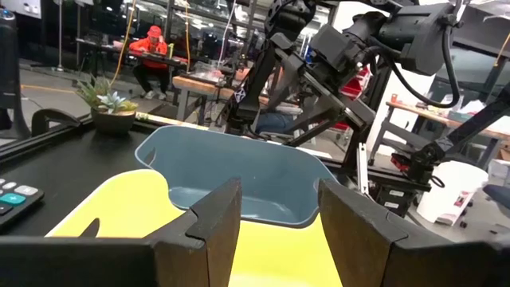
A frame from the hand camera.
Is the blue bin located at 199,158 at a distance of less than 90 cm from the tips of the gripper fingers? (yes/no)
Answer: Yes
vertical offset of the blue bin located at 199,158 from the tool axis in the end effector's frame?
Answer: 13.1 cm down
